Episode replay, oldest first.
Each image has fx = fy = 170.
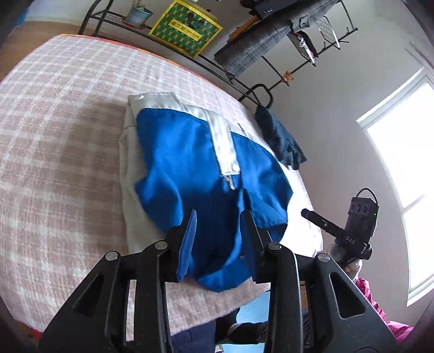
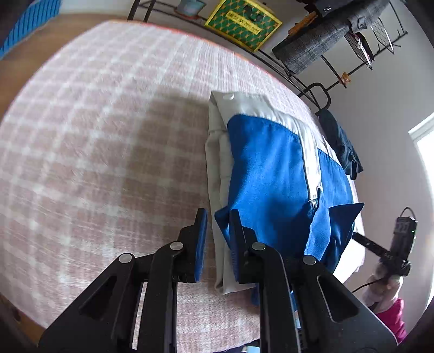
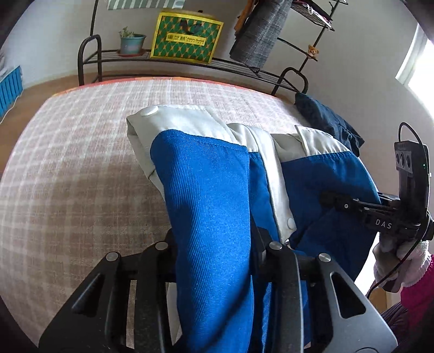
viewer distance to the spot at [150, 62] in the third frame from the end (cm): 37.9
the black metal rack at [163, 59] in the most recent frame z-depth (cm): 72.6
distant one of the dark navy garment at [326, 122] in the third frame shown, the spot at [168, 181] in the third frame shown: dark navy garment at [326, 122] in the third frame shown
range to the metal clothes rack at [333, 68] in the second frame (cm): 83.2
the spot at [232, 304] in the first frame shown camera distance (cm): 19.8
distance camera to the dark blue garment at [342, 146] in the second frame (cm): 51.0
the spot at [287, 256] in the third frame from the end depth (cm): 6.3
